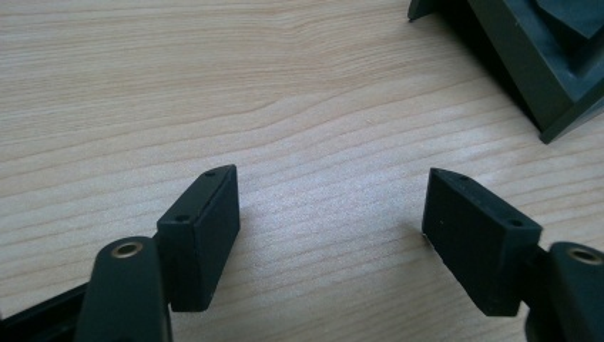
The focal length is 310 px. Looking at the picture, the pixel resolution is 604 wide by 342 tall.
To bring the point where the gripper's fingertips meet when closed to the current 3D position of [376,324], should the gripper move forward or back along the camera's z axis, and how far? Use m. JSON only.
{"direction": "back", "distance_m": 0.018}

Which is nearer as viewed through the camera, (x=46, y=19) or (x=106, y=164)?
(x=106, y=164)

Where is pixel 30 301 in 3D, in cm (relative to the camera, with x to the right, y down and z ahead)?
(-8.4, 4.0, 9.5)

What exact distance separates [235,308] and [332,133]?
75mm

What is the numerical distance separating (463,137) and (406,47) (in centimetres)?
5.7

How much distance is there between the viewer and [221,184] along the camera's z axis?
0.081 metres

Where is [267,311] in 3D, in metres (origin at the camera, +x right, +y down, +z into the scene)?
(-0.011, 0.044, 0.097)

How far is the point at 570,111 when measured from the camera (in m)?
0.116

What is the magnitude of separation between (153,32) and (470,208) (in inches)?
6.40

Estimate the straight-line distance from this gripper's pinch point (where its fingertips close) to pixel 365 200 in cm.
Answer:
1.5

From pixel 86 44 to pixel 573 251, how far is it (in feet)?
0.645

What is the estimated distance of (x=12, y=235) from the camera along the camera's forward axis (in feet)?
0.341

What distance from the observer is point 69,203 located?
0.110 m

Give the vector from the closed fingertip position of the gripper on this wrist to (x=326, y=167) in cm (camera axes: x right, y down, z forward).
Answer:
(0.0, -0.9, 0.8)

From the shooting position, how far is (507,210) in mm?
68

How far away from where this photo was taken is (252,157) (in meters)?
0.123

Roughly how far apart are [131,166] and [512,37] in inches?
6.37

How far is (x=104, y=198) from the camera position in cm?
11.2

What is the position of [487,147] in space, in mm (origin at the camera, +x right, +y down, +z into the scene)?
(77, -10, 128)

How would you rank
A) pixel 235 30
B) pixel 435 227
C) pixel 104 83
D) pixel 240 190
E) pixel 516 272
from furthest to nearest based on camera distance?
1. pixel 235 30
2. pixel 104 83
3. pixel 240 190
4. pixel 435 227
5. pixel 516 272

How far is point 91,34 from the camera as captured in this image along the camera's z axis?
15.3 centimetres

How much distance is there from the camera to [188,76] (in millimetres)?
142

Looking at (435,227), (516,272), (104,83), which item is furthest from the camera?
(104,83)

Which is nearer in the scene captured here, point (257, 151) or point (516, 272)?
point (516, 272)

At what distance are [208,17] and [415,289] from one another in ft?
0.526

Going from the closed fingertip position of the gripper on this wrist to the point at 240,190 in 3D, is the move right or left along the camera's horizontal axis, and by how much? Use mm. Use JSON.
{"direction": "left", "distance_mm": 33}

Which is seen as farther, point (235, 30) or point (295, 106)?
point (235, 30)
